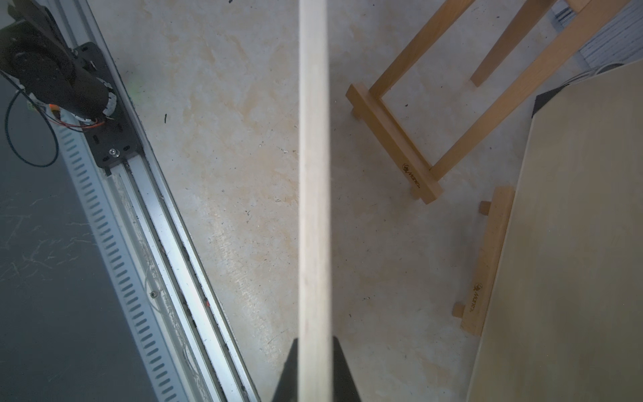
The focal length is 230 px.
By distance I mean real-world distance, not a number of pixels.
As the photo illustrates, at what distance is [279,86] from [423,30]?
0.719 ft

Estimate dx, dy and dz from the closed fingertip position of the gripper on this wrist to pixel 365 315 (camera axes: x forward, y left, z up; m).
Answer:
(0.239, -0.070, -0.091)

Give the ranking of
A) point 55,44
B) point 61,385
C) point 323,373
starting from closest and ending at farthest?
1. point 323,373
2. point 55,44
3. point 61,385

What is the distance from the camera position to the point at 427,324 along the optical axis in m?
0.332

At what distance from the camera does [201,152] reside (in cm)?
36.3

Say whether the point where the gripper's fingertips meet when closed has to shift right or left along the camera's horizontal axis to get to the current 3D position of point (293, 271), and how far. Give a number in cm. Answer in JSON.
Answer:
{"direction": "left", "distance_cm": 3.8}

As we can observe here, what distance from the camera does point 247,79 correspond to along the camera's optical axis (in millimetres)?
374

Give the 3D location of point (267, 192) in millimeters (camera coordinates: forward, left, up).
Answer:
(355, 79, 31)

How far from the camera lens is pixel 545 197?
0.895 feet

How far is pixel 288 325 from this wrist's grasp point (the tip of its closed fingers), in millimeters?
265

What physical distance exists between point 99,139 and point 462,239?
584mm

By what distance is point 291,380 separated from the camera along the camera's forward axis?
2.69 inches

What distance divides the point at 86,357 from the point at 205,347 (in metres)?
0.172

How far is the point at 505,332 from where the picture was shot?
26.4 centimetres

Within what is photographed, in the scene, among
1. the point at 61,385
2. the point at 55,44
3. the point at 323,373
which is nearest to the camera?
the point at 323,373

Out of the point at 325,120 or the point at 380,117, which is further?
the point at 380,117

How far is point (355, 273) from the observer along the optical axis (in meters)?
0.341

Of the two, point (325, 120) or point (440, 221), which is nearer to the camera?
point (325, 120)

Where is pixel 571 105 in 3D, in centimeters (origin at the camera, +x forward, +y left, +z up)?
(28.6, -32.3, 12.9)

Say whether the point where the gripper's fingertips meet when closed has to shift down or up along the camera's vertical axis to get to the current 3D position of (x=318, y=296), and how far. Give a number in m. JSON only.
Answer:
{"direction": "up", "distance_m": 0.029}

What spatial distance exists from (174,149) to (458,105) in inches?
18.37

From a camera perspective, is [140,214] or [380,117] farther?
[140,214]

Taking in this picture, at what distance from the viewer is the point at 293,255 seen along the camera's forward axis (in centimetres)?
34.5

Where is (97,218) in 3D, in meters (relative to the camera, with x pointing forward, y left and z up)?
(0.350, 0.343, -0.007)

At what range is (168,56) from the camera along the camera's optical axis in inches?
14.91

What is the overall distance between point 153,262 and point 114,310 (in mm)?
87

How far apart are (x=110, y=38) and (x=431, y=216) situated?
59.9cm
